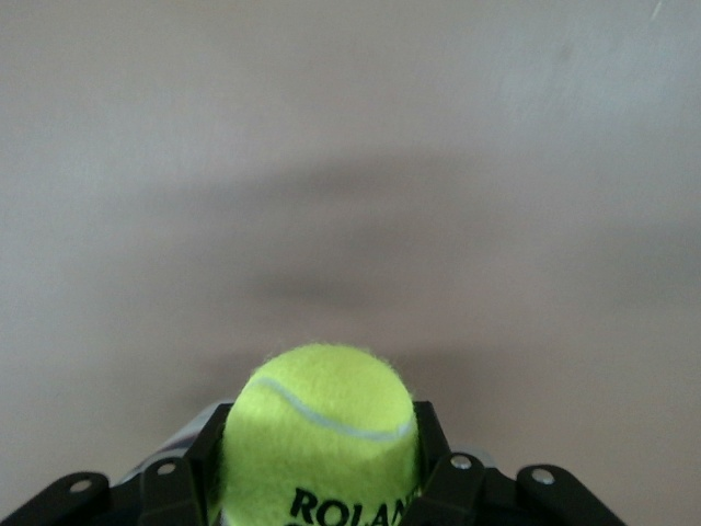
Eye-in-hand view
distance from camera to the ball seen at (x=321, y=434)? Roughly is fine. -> 11cm
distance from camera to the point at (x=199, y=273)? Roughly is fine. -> 42cm
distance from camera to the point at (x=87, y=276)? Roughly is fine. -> 45cm
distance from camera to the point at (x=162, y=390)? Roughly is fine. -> 48cm
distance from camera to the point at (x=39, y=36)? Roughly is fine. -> 39cm
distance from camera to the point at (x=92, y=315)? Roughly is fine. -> 47cm
